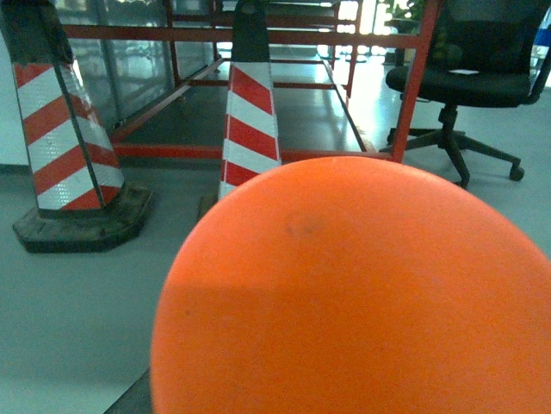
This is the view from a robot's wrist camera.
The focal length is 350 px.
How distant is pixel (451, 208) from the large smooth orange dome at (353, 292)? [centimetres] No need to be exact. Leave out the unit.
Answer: 3
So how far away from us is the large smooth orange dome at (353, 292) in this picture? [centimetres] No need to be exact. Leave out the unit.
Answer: 7
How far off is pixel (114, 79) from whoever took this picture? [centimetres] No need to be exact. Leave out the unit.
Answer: 174
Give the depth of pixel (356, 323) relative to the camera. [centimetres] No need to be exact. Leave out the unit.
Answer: 6
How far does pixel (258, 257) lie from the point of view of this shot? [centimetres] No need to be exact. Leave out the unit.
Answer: 7
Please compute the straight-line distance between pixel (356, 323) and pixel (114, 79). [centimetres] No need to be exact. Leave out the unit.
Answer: 201
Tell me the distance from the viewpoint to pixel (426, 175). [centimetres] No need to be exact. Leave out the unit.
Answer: 9
